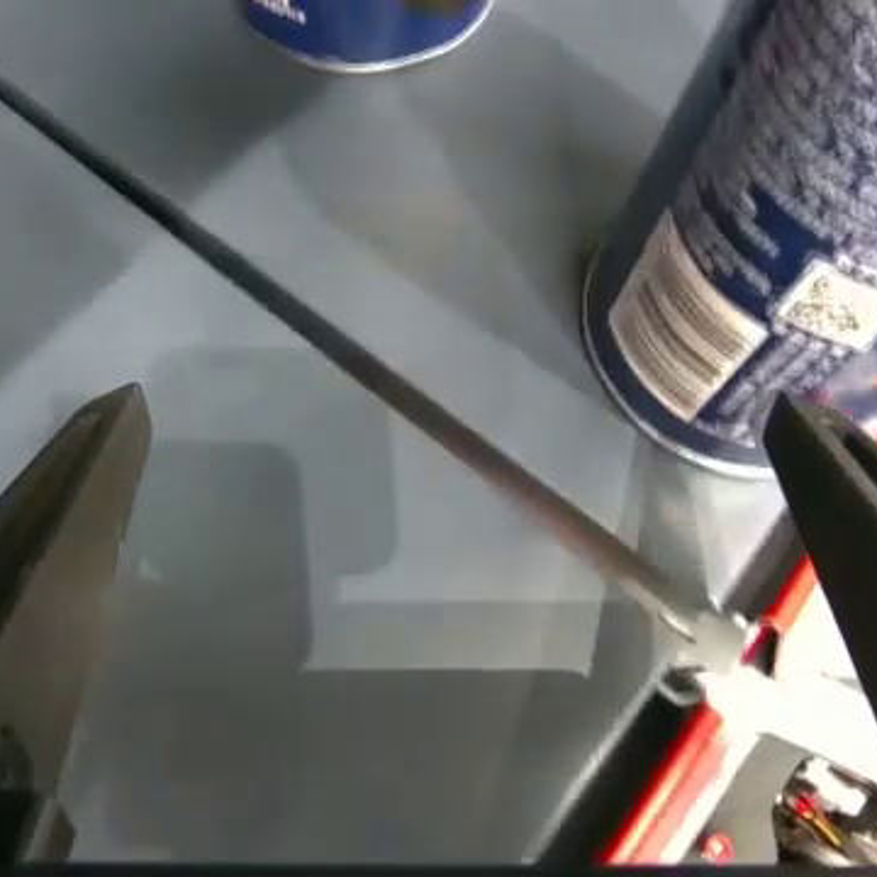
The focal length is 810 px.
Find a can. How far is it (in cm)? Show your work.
Pixel: (342, 35)
Edge pixels: (261, 36), (468, 36)
Apparent size = 468 − 261 = 207 px
Actual size ≈ 4.9 cm
Depth = focal length × actual size ÷ apparent size = 810 × 4.9 ÷ 207 = 19.2 cm
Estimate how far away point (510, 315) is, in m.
0.166
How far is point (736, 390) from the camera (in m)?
0.128
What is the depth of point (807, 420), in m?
0.115
